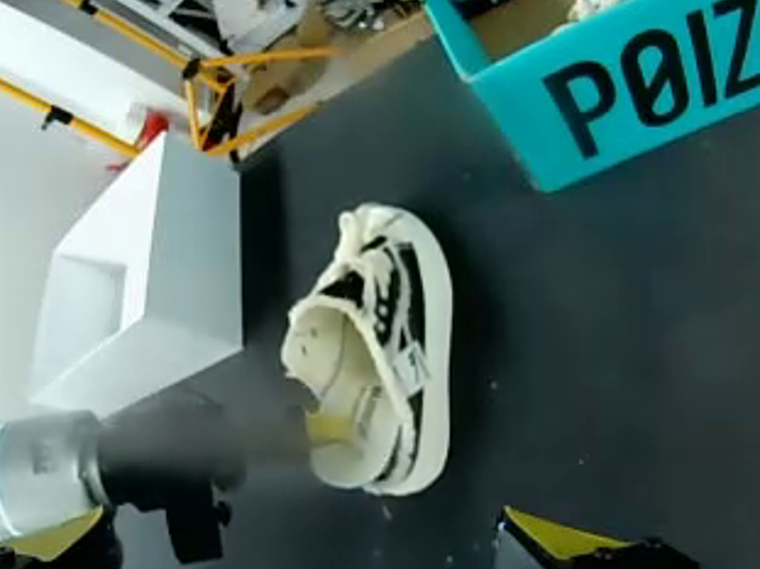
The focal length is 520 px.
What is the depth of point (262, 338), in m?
0.605
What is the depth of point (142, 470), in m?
0.350
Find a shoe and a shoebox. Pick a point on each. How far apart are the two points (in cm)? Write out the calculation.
Shoe: pixel (392, 350), depth ≈ 38.0 cm
Shoebox: pixel (697, 32), depth ≈ 22.4 cm
Offset in the image plane ≈ 29.2 cm
Depth offset = 38.0 - 22.4 = 15.6 cm
Straight-line distance = √(offset in the image plane² + depth offset²) = √(29.2² + 15.6²) = 33.1 cm
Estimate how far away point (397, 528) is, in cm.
41.6
